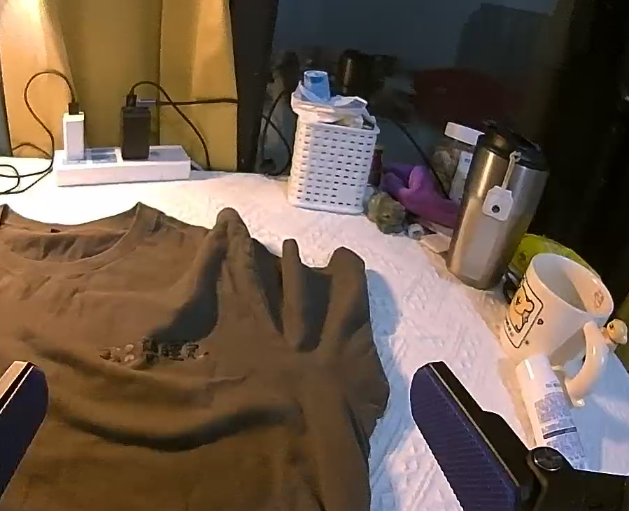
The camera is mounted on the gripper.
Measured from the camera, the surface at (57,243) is 36.4 cm away.
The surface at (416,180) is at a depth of 52.7 cm.
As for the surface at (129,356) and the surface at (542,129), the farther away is the surface at (542,129).
